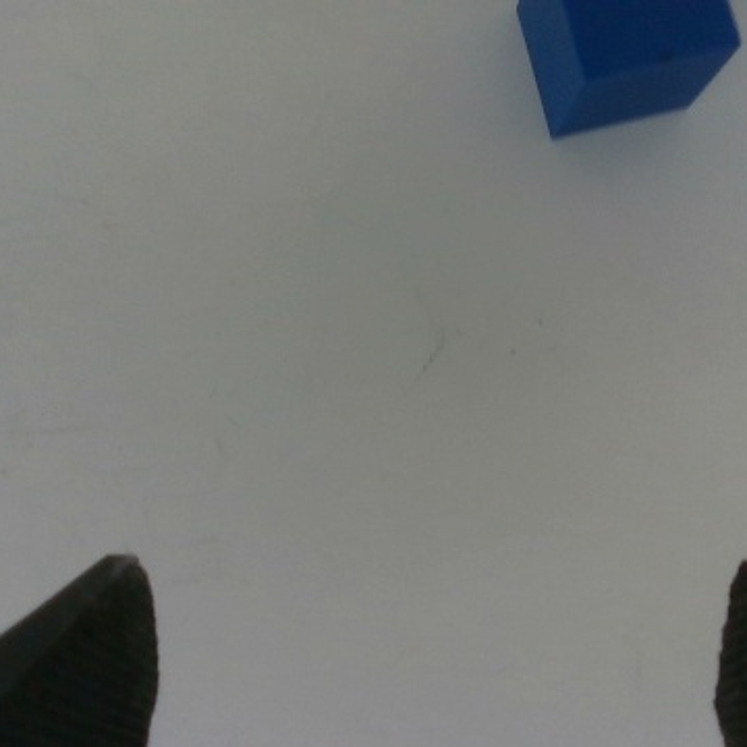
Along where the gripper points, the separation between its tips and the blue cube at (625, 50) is 19.6 cm.
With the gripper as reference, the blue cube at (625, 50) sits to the right.
